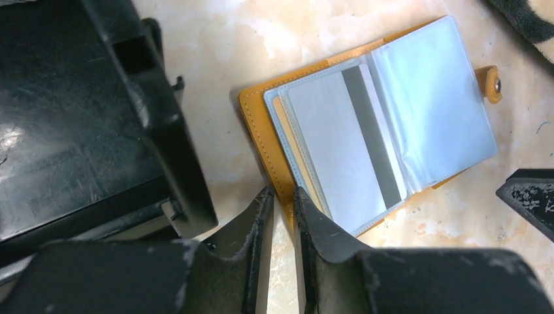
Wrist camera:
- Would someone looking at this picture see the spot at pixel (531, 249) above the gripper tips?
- No.
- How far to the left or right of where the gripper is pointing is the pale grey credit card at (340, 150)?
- Right: 32 mm.
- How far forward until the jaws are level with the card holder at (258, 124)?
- 25 mm.
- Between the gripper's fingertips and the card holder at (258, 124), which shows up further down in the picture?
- The gripper's fingertips.
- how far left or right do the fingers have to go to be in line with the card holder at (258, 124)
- Left: 12 mm.
